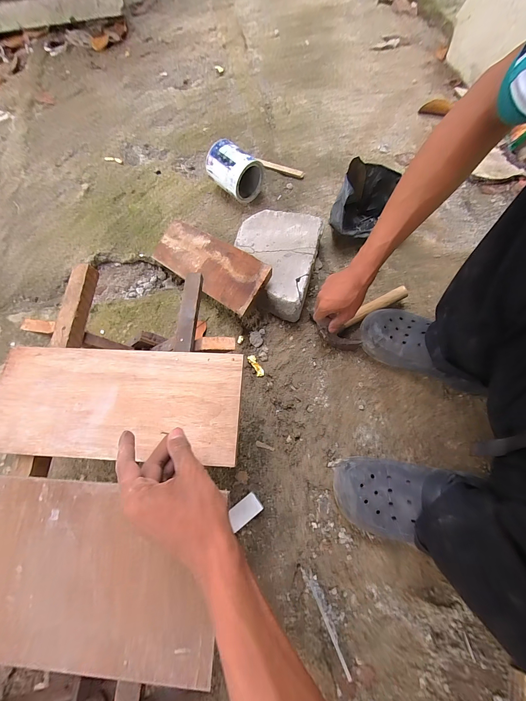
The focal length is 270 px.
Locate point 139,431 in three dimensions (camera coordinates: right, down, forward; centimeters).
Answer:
(-16.3, 10.8, 36.4)

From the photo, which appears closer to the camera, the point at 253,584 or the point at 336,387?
the point at 253,584

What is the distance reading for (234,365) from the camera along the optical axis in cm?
39.0

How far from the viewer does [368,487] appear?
17.33 inches

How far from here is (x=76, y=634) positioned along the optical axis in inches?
11.38

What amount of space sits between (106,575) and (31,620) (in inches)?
3.38

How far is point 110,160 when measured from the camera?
34.52 inches

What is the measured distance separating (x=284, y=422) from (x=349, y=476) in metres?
0.17

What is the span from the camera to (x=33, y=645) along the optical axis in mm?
290

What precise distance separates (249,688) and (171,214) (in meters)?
0.91

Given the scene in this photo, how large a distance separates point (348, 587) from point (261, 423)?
0.30 meters

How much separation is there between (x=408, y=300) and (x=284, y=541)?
1.884 ft

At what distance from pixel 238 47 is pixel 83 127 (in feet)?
2.46

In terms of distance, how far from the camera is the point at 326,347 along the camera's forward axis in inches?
24.21

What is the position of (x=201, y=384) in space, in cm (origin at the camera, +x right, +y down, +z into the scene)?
(-8.6, 4.7, 38.3)

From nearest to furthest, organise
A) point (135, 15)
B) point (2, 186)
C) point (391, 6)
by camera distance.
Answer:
1. point (2, 186)
2. point (135, 15)
3. point (391, 6)

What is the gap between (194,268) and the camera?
648 mm

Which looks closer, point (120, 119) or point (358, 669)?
point (358, 669)

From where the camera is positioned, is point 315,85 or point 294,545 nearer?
point 294,545

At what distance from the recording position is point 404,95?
101.2 cm

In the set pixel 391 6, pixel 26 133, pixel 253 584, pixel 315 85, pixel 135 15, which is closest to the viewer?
pixel 253 584

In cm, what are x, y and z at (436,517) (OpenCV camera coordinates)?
(21.7, 20.8, 34.3)

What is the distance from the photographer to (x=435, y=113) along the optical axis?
37.21 inches
